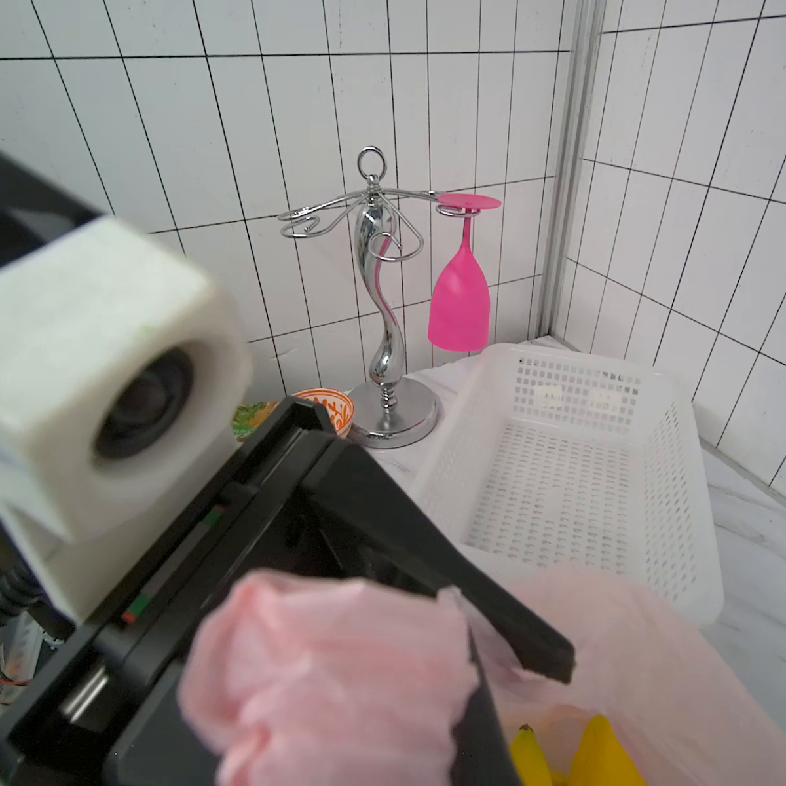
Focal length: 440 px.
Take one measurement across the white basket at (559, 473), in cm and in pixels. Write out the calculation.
Real size: about 26.5 cm
Opposite edges: (436, 444), (709, 503)
Size in pixels = sqrt((709 - 436)^2 + (503 - 444)^2) = 279 px
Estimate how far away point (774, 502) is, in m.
0.549
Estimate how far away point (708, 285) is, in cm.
60.6
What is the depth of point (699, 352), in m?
0.639
